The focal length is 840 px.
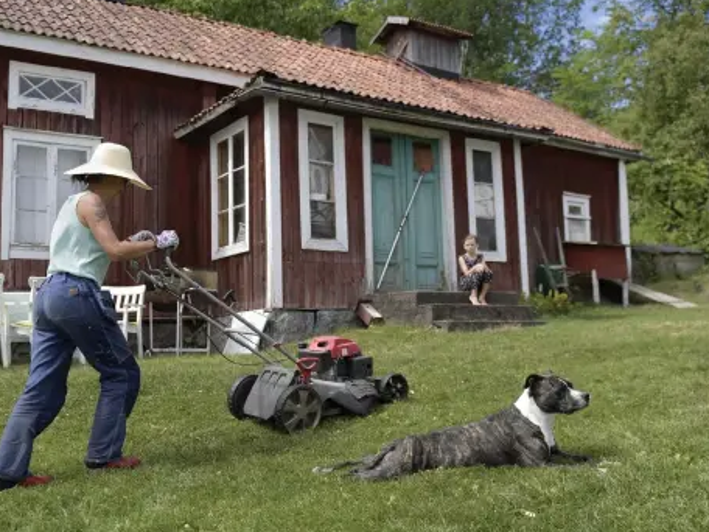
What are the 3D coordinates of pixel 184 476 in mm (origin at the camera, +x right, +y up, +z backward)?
(-954, -1179, -4650)

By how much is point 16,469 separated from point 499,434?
2670 millimetres

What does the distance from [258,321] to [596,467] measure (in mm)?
6899

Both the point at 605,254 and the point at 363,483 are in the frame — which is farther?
the point at 605,254

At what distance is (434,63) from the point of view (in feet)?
56.9

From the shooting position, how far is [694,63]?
2801cm

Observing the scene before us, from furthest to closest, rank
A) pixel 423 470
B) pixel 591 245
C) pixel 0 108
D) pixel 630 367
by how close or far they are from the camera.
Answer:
pixel 591 245 > pixel 0 108 > pixel 630 367 > pixel 423 470

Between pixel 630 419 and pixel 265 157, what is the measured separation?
6.65 metres

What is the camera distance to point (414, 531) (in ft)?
11.8

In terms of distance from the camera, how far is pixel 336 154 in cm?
1191

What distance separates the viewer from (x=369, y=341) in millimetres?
9981

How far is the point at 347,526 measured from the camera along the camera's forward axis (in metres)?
3.70

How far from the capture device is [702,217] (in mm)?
23481

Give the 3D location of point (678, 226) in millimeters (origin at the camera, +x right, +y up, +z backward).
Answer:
(8962, 1112, -23939)

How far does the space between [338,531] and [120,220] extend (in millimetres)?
9065

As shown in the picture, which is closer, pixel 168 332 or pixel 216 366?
pixel 216 366

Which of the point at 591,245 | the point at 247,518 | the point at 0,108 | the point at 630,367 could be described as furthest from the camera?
the point at 591,245

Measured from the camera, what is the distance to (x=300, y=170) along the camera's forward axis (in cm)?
1144

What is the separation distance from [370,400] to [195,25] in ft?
33.3

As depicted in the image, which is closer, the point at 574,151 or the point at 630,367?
the point at 630,367

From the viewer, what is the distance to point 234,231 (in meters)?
11.9

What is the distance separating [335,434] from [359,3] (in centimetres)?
2757

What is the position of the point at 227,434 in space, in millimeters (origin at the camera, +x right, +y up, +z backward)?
(-882, -1173, -5792)
